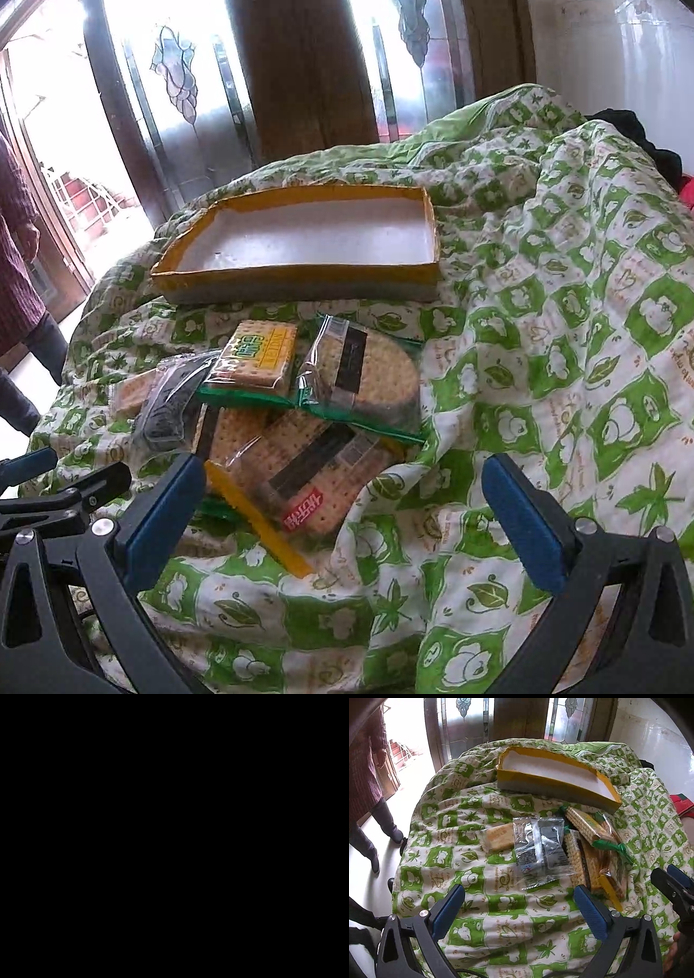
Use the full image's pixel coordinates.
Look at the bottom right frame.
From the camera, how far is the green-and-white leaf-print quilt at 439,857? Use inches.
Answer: 6.2 in
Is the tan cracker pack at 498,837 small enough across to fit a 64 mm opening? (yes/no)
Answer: Yes
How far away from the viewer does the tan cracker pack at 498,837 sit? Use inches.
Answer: 7.3 in
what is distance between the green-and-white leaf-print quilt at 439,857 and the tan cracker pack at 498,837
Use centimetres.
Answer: 8.8 cm
